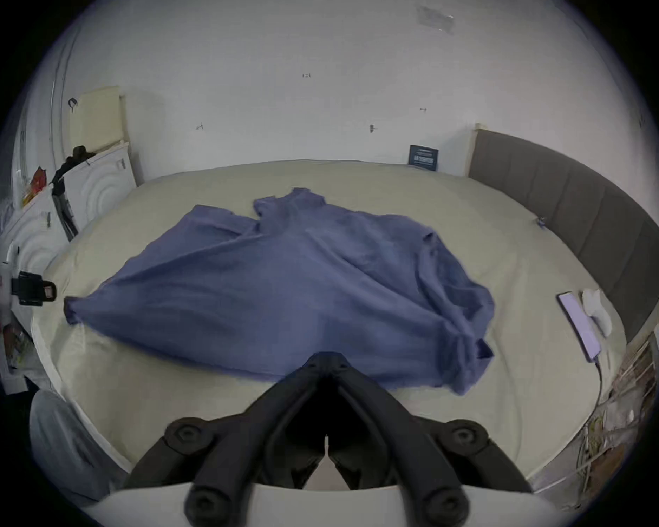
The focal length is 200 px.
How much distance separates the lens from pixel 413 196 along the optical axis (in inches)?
19.81

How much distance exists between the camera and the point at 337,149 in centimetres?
94.2

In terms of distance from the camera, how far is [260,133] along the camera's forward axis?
882 millimetres

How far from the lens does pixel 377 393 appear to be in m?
0.067

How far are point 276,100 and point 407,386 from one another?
1.177 metres

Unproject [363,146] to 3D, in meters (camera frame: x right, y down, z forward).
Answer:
(0.179, -0.616, 0.925)

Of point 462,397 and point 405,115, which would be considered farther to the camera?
point 405,115

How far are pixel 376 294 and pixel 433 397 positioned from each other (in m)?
0.123

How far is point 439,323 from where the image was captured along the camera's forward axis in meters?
0.180

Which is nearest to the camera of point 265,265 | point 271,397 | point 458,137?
point 271,397

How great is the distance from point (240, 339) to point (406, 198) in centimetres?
48.9

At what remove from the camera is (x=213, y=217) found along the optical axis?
0.342 meters

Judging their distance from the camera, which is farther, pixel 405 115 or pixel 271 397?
pixel 405 115

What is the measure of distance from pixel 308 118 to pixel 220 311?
1.020 metres

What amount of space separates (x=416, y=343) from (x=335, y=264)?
0.428ft

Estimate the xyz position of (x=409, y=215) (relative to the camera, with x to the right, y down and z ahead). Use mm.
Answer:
(175, -106, 405)

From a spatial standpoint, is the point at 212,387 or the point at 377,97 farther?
the point at 377,97

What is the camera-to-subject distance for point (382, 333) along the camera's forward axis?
0.604 ft

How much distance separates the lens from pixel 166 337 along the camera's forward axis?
0.160m

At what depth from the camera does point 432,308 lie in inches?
8.04

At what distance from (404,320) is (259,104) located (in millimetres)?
1149

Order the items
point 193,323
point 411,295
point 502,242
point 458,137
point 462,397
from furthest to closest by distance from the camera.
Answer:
point 458,137 → point 502,242 → point 411,295 → point 193,323 → point 462,397

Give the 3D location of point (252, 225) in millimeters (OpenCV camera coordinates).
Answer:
(-132, -64, 322)
